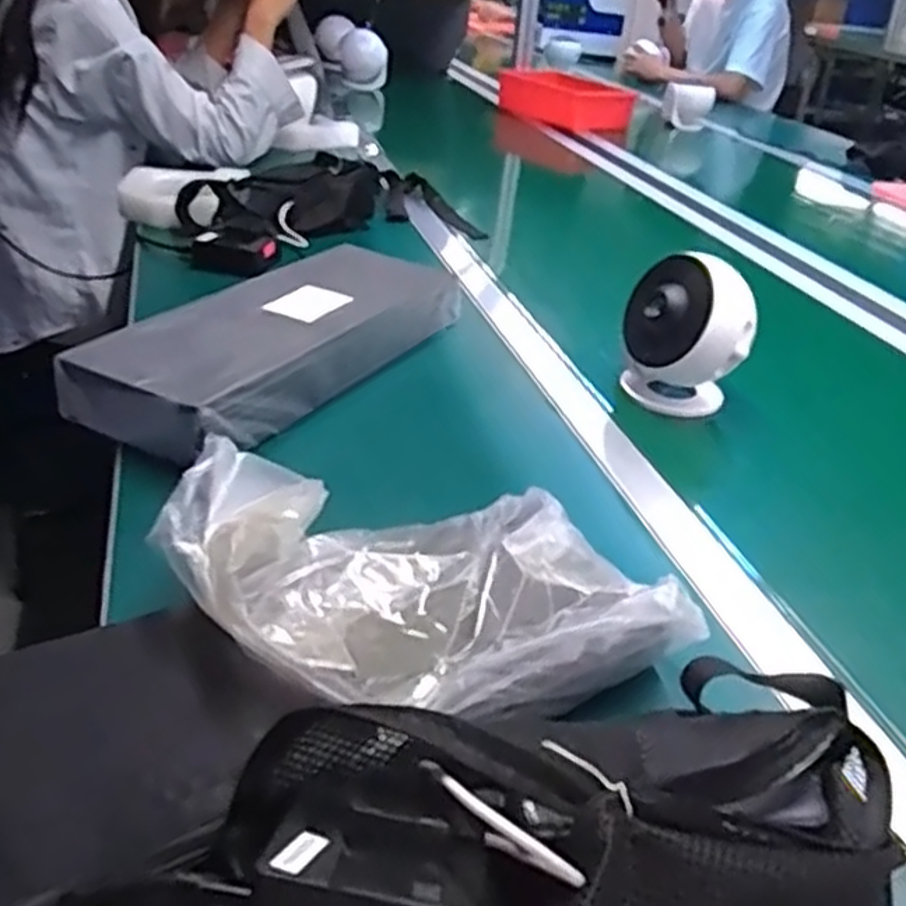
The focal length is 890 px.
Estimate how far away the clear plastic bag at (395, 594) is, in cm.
47.2
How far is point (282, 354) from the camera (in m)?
0.735
